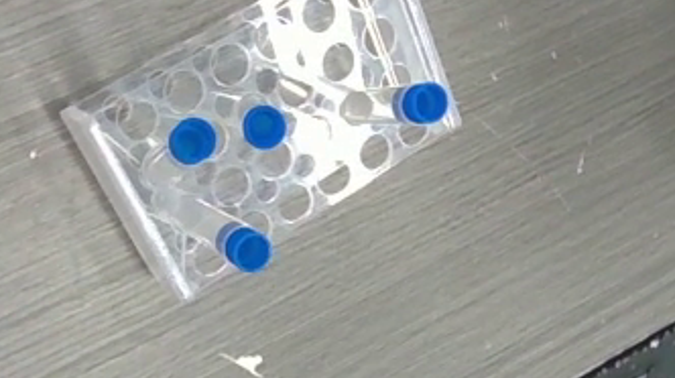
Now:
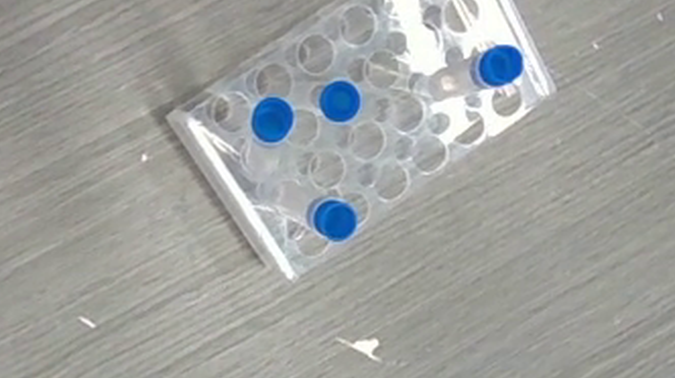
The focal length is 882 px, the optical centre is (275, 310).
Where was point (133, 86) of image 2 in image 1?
[25, 76]
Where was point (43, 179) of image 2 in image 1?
out of view
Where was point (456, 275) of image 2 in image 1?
[343, 294]
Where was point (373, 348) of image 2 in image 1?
[256, 365]
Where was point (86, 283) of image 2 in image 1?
out of view
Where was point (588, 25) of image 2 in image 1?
[489, 56]
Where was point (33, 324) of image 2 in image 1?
out of view
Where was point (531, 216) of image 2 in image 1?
[419, 240]
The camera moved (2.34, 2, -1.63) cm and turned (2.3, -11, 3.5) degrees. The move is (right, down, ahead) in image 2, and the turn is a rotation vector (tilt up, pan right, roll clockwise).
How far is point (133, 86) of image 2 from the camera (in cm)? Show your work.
In image 1: (25, 76)
Lens distortion: small
Corrected for the turn = (25, 76) rotated by (-2.3, 11, -3.5) degrees = (190, 131)
Disparity in x = 190 − 133 = 57 px
Pixels from centre = 190 − 275 = -85 px
Depth = (focal length × move right − pixels from centre × move ahead) ÷ disparity = (882 × 2.34 − (-85) × (-1.63)) ÷ 57 = (2063.88 − 138.55) ÷ 57 = 1925.33 ÷ 57 = 33.8 cm
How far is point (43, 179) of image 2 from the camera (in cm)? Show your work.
In image 1: out of view, so can't triangulate
Depth ≈ 33.6 cm
